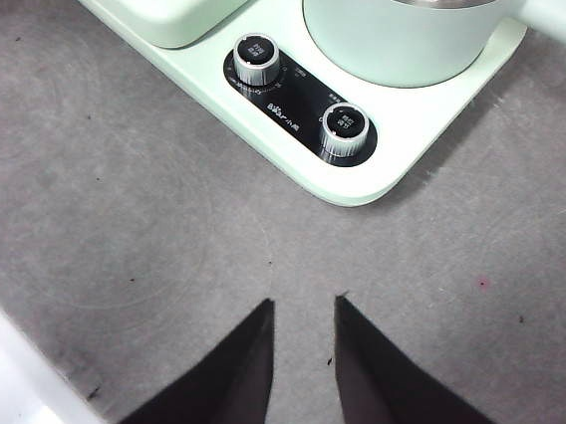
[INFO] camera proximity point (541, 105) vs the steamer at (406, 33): The steamer at (406, 33)
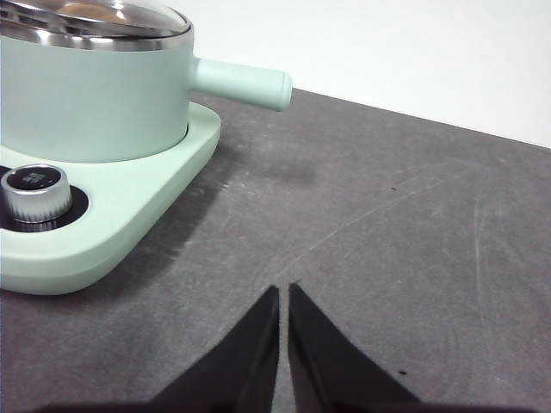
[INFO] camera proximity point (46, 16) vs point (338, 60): Point (46, 16)
